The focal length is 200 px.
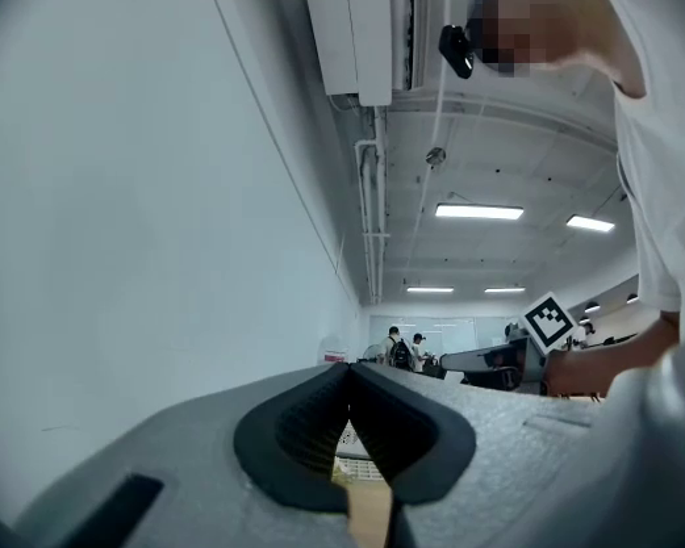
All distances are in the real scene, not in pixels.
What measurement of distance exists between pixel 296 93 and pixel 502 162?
2908 millimetres

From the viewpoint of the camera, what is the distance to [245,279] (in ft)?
2.727

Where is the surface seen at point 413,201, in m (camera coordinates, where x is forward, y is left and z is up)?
(3.299, -1.268, 1.293)

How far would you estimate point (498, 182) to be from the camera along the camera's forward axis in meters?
2.517

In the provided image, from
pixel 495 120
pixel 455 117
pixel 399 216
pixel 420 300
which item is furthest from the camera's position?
pixel 420 300

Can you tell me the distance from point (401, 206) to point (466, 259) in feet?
9.252

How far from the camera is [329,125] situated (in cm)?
175.8

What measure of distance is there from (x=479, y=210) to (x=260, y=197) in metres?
2.491

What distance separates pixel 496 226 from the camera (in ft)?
11.580

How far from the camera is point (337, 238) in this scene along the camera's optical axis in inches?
102.95

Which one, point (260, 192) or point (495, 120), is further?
point (495, 120)

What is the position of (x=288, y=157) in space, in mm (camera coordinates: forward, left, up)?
(1110, 340, 732)

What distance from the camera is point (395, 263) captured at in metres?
5.428

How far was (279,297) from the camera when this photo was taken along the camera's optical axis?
1152mm

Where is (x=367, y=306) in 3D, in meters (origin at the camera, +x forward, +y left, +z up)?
(5.568, -0.707, -0.939)

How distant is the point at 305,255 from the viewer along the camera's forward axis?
1.537 m

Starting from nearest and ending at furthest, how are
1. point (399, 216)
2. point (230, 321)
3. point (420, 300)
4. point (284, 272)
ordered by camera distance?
point (230, 321) < point (284, 272) < point (399, 216) < point (420, 300)

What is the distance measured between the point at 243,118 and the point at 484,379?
1.125 m

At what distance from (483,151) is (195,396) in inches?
141.73

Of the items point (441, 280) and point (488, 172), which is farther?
point (441, 280)

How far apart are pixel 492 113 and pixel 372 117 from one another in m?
1.455

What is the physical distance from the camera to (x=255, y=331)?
0.915 metres

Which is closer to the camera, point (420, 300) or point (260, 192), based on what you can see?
point (260, 192)
